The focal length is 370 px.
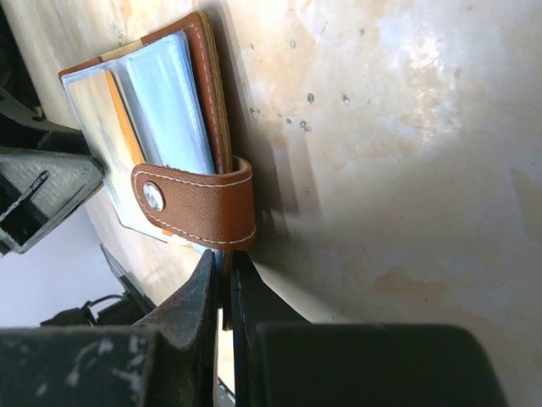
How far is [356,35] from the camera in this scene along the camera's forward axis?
2.69 inches

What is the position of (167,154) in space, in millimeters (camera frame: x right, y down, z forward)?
(-39, -18, 133)

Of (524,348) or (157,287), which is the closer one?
(524,348)

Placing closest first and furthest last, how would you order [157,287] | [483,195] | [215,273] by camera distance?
[483,195], [215,273], [157,287]

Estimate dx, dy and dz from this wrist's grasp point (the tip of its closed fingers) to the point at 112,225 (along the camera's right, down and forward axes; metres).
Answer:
(-0.212, 0.011, 0.360)

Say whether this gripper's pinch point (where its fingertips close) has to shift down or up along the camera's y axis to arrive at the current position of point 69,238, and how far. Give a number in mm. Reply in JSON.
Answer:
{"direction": "down", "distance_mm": 57}

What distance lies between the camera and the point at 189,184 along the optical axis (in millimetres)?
108

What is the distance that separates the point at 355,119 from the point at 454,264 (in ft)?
0.113

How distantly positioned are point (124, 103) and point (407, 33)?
119 mm

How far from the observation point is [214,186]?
0.103m

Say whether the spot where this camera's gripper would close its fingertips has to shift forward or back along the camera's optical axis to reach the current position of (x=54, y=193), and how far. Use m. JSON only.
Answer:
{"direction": "forward", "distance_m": 0.058}

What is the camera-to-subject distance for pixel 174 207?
0.120 meters

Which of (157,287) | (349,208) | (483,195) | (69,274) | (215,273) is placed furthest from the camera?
(69,274)

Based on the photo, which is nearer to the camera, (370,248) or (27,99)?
(370,248)

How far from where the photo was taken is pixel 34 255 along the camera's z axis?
0.740 metres

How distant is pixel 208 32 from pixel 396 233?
0.237 feet

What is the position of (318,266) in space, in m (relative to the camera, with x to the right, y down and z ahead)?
(0.014, 0.019, 0.112)

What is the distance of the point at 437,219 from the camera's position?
2.83 inches

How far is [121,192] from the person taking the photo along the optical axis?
0.639 ft

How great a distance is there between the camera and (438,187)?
69 millimetres

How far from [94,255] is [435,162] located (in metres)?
0.875

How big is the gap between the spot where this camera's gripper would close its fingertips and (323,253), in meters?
0.052

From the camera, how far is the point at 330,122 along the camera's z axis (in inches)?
3.27

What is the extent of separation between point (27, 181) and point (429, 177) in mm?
222

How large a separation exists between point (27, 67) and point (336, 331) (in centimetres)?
67.1

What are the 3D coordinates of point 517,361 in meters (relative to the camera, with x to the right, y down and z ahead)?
(0.046, 0.030, 0.072)

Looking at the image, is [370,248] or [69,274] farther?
[69,274]
